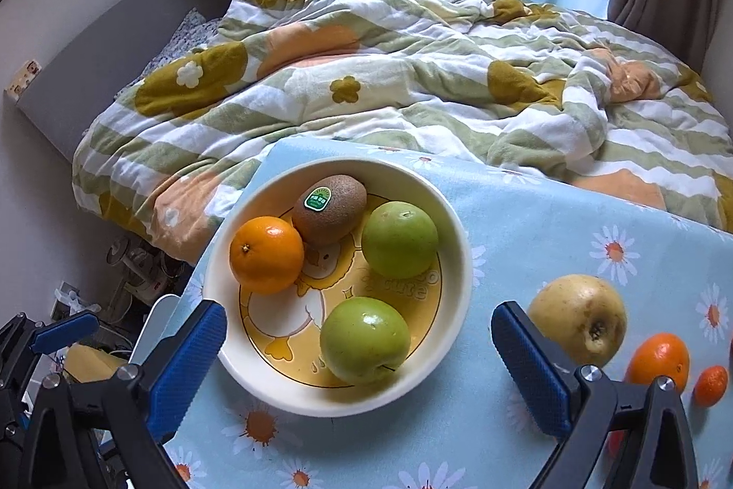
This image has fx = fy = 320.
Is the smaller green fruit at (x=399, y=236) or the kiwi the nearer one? smaller green fruit
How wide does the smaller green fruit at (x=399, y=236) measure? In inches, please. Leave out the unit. 2.0
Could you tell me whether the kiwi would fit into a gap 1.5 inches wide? nope
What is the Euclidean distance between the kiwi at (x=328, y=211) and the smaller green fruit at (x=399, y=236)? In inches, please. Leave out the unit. 2.4
